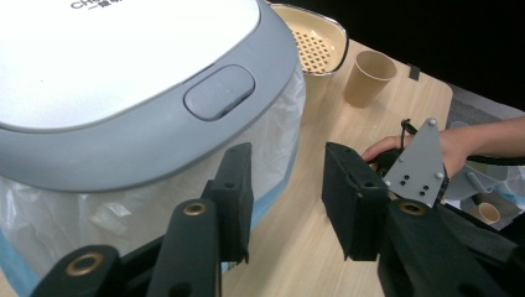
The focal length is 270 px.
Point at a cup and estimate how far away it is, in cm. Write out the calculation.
Position in the image: (365, 83)
Opposite edges: (353, 67), (381, 91)
Span in the image = √((381 − 353)² + (91 − 67)²) = 37 px
True span ≈ 6.3 cm
Depth = focal length × true span / span in the image = 270 × 6.3 / 37 = 46.0 cm
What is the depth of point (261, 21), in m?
0.18
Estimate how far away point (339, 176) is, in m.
0.09
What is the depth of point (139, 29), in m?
0.15
